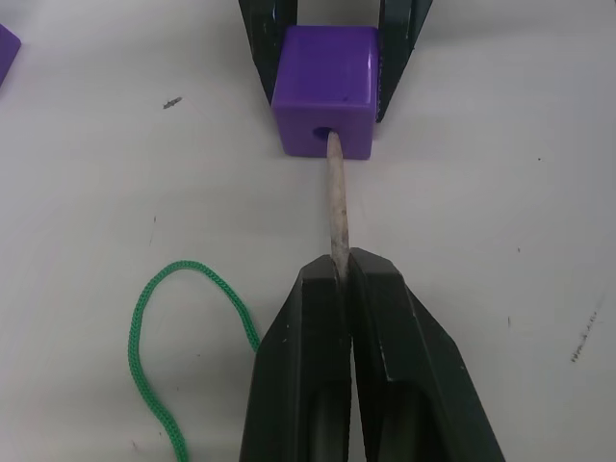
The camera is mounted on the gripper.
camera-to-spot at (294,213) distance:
122 mm.
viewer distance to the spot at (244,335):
111 mm.
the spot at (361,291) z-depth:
74 mm.
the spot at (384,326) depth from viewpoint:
65 mm.
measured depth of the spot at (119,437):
105 mm.
